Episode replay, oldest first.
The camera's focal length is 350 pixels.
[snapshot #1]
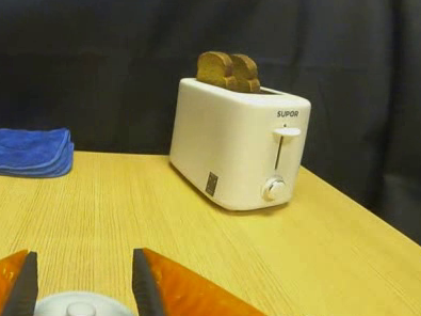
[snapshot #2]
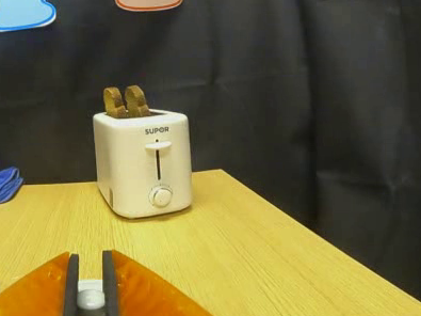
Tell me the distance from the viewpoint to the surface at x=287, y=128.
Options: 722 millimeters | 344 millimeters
722 millimeters

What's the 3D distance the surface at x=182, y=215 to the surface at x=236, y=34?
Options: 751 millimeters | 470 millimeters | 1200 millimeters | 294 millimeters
470 millimeters

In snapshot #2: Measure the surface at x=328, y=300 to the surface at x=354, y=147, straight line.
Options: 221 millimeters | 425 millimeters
425 millimeters

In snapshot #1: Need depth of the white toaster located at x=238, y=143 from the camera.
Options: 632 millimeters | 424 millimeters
424 millimeters

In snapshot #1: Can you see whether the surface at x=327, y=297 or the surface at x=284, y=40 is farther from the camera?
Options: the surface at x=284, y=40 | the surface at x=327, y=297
the surface at x=284, y=40

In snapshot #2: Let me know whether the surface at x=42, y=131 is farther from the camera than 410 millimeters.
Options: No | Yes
Yes

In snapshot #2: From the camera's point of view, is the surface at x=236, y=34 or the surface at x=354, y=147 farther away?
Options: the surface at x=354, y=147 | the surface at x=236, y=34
the surface at x=236, y=34

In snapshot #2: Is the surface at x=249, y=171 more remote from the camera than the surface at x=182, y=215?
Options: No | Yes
Yes

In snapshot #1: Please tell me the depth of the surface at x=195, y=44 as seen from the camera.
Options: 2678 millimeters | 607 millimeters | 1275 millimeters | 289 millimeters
607 millimeters

